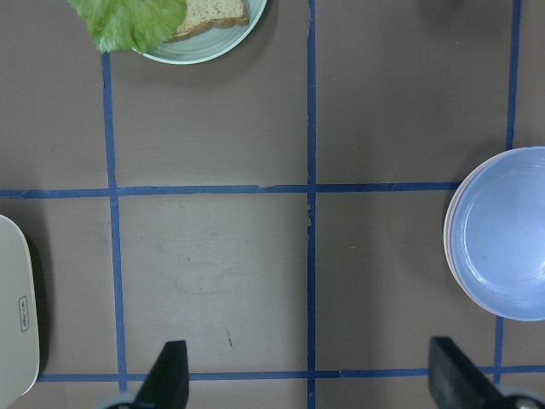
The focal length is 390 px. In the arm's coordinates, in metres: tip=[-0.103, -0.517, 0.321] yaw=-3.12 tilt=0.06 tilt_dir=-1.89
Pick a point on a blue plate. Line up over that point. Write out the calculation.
Blue plate: at (496, 229)
Spot straight below the gripper: (281, 237)
Gap right in the picture ≈ 0.263 m
Gap up in the picture ≈ 0.005 m
Picture right, in the arm's axes = (cos(yaw), sin(yaw)) = (cos(-3.12), sin(-3.12)) = (-1.000, -0.022)
Picture up, in the arm's axes = (-sin(yaw), cos(yaw)) = (0.022, -1.000)
Move = gap right * picture right + gap up * picture up = 0.263 * (-1.000, -0.022) + 0.005 * (0.022, -1.000) = (-0.263, -0.011) m
New position = tip + move = (-0.103, -0.517) + (-0.263, -0.011) = (-0.366, -0.528) m
Distance to move = sqrt((-0.263)^2 + (-0.011)^2) = 0.263 m
Lined up before the move (within 0.02 m)? 0.263 >= 0.02, so no
